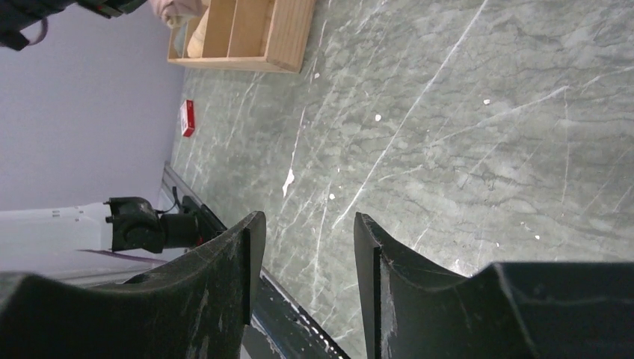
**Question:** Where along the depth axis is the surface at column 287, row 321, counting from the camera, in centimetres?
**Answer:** About 38.5 centimetres.

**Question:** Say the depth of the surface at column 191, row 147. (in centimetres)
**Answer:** About 68.2 centimetres.

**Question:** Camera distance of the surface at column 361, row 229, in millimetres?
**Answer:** About 119 millimetres.

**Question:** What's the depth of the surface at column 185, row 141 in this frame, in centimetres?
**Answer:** About 71.9 centimetres.

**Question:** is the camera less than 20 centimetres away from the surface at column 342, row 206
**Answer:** No.

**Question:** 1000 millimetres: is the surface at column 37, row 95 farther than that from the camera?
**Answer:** No.

